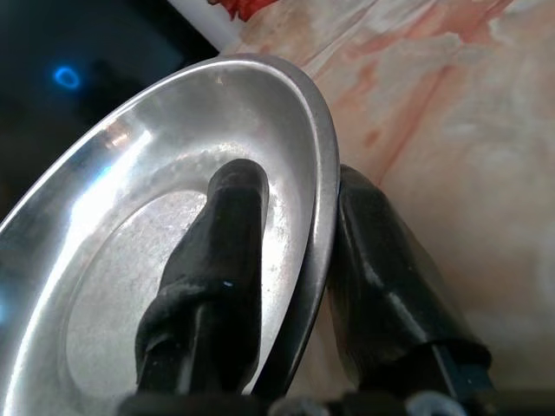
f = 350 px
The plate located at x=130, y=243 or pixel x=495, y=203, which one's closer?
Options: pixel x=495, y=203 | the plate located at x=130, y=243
pixel x=495, y=203

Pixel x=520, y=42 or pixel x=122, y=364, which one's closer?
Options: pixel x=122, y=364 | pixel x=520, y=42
pixel x=122, y=364

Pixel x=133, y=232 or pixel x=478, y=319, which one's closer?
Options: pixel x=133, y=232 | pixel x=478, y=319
pixel x=478, y=319

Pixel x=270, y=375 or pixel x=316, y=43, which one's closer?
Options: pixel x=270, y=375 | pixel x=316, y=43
pixel x=270, y=375

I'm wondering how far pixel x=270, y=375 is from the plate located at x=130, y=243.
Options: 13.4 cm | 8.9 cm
13.4 cm

